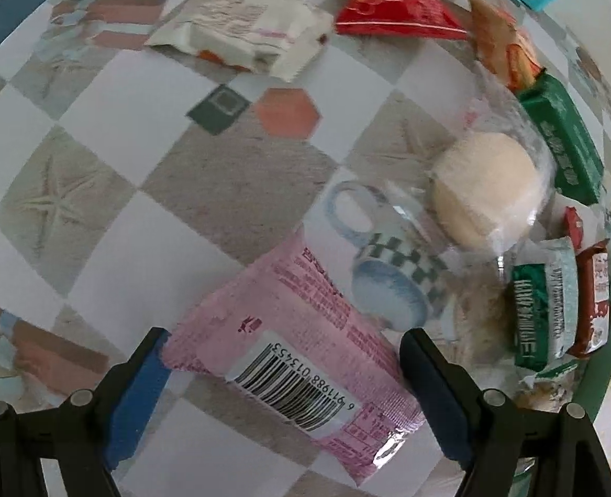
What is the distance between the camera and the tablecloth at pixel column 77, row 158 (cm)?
approximately 12.0 cm
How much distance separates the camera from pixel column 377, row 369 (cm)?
approximately 10.3 cm
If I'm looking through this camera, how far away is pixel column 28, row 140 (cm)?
approximately 11.4 cm
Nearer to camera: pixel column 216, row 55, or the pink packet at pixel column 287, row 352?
the pink packet at pixel column 287, row 352
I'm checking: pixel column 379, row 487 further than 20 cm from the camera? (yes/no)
no
